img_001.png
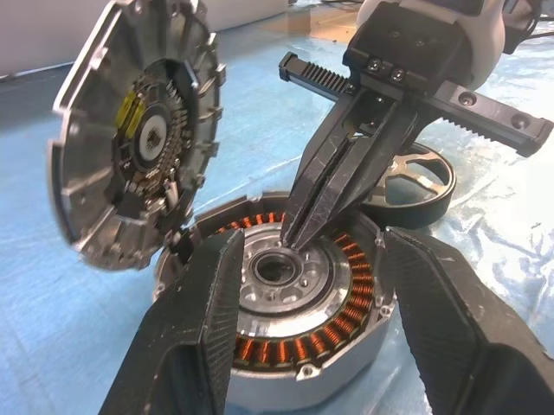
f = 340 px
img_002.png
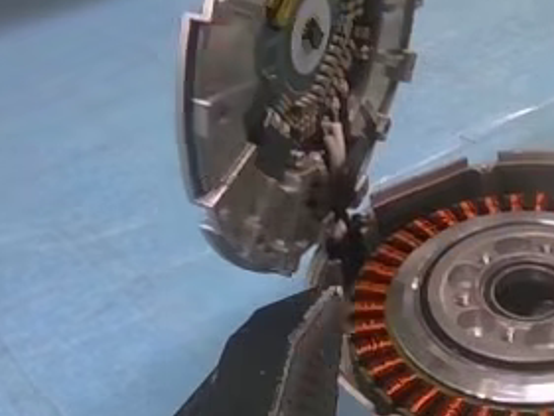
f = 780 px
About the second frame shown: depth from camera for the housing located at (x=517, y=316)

Seen from the camera, the housing located at (x=517, y=316) lies at a depth of 15.3 cm.

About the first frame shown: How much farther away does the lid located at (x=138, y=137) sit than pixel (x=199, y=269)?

The depth of the lid located at (x=138, y=137) minus the depth of pixel (x=199, y=269) comes out to 2.5 cm.

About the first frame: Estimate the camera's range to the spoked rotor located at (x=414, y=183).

The spoked rotor located at (x=414, y=183) is at a depth of 20.2 cm.

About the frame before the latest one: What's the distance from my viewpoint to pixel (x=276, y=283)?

Pixel (x=276, y=283) sits 13.1 cm from the camera.

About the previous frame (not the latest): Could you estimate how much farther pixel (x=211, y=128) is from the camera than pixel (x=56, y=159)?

With pixel (x=56, y=159) set to zero depth, pixel (x=211, y=128) sits at 7.5 cm.

